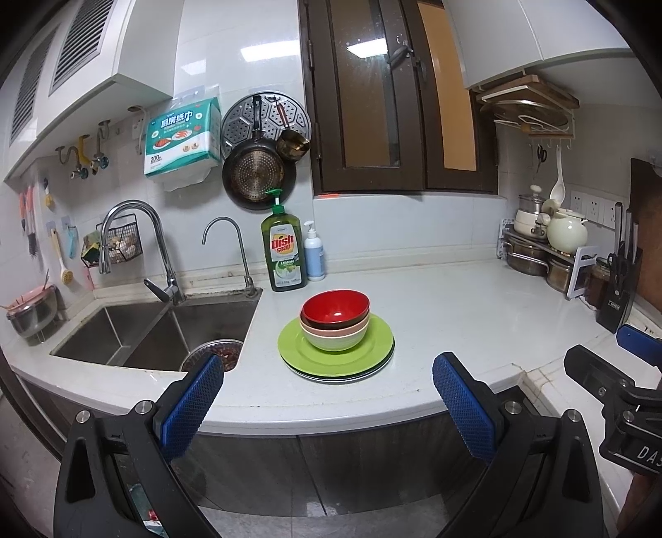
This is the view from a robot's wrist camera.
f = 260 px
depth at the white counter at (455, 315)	51.5cm
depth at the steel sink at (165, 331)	64.3cm
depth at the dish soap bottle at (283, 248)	65.1cm
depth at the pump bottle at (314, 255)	71.3cm
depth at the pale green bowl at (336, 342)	39.2cm
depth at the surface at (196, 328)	72.3cm
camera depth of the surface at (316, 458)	38.0cm
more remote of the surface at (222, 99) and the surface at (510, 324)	The surface at (222, 99)
